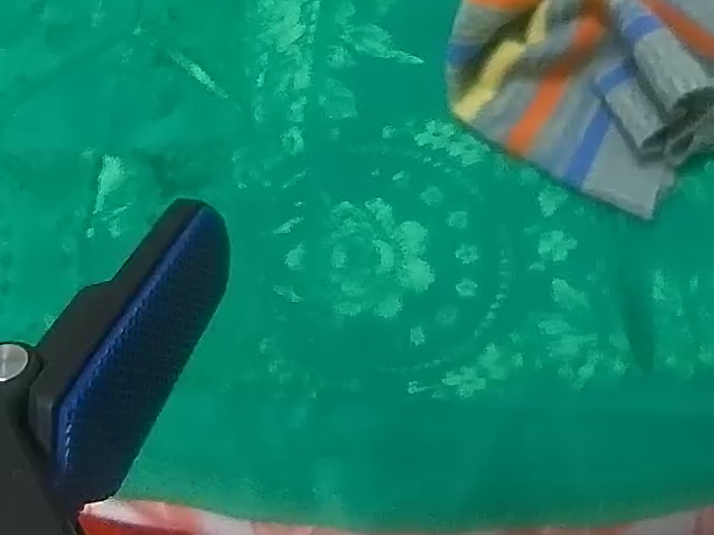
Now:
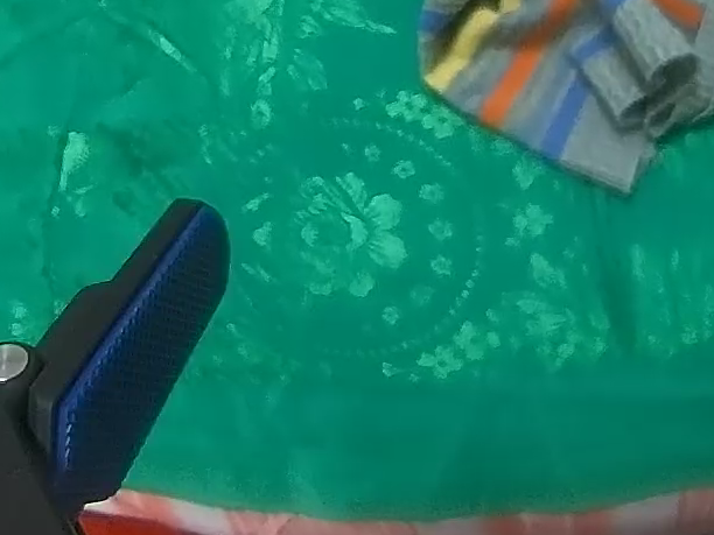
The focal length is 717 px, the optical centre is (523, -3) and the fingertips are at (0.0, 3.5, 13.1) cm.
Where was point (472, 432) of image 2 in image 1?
[495, 448]
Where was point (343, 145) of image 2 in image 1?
[373, 171]
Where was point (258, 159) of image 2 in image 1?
[290, 184]
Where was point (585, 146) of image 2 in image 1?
[607, 174]
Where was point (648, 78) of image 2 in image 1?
[668, 109]
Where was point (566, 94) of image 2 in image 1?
[589, 124]
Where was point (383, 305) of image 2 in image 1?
[410, 326]
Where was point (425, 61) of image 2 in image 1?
[453, 91]
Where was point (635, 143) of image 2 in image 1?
[656, 172]
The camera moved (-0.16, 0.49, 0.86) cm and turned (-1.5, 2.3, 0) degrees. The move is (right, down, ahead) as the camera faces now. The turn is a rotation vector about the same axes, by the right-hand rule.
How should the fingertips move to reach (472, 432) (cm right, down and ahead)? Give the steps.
In image 1: (495, 448)
Lens distortion: too large to triangulate
Estimated depth ≈ 21.8 cm
Right of the camera ≈ -1.8 cm
Down from the camera ≈ 15.3 cm
Offset = (right, down, depth) - fingertips = (-1.8, 15.3, 21.8) - (0.0, 3.5, 13.1) = (-1.8, 11.8, 8.7) cm
Between the fingers? no
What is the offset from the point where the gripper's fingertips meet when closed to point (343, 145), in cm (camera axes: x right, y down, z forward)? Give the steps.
In image 1: (373, 171)
Lens distortion: small
Corrected for the turn = (373, 171) rotated by (1.5, -2.3, 0) degrees = (344, 153)
Parallax in y = 153 - 145 = 8 px, too small to triangulate
Estimated depth ≈ 27.7 cm
Right of the camera ≈ -7.2 cm
Down from the camera ≈ 5.9 cm
Offset = (right, down, depth) - fingertips = (-7.2, 5.9, 27.7) - (0.0, 3.5, 13.1) = (-7.2, 2.4, 14.6) cm
Between the fingers? no
